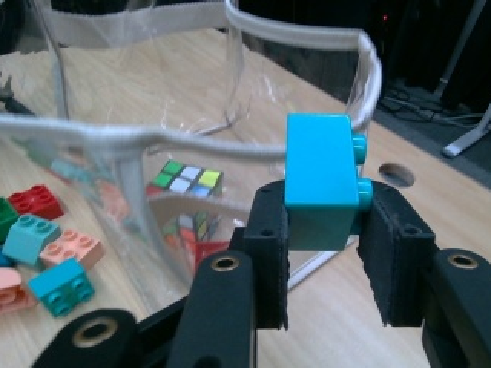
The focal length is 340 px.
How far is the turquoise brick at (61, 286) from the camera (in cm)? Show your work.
Actual size ~ 3.5 cm
Endpoints: (50, 269), (75, 306)
Size in the image = sqrt((75 - 50)**2 + (306 - 269)**2) = 45 px
Distance from the camera = focal length * actual size / size in the image = 340 * 3.5 / 45 = 26.4 cm
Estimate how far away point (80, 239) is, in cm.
27.9
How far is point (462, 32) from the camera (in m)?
1.974
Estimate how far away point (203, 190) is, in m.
0.294
